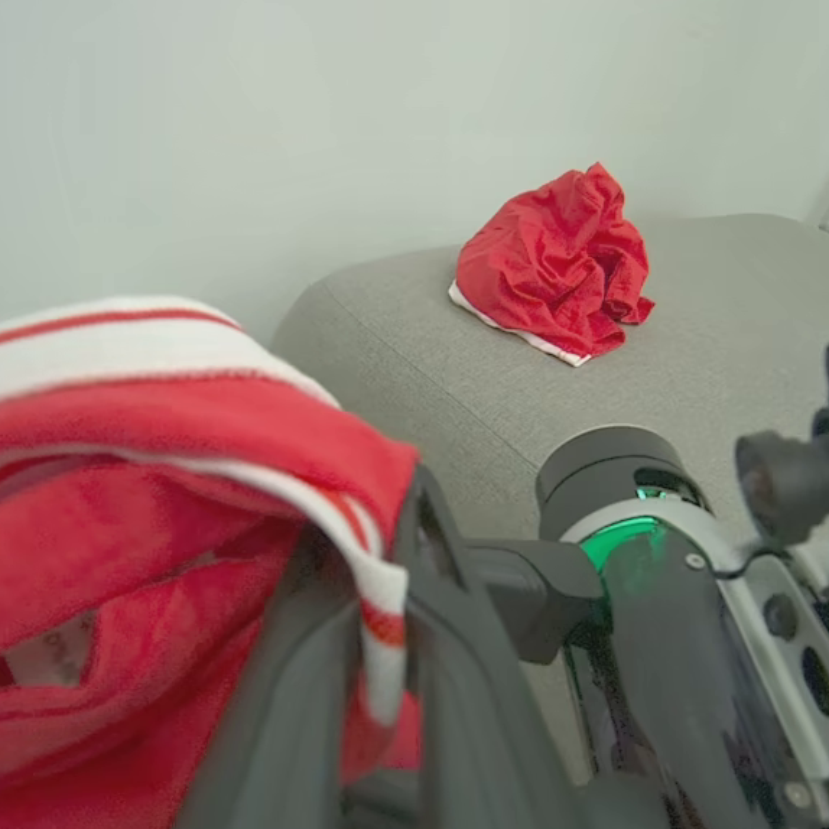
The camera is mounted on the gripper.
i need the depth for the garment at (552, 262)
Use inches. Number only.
22.1
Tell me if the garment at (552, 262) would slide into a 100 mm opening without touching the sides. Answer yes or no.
No.
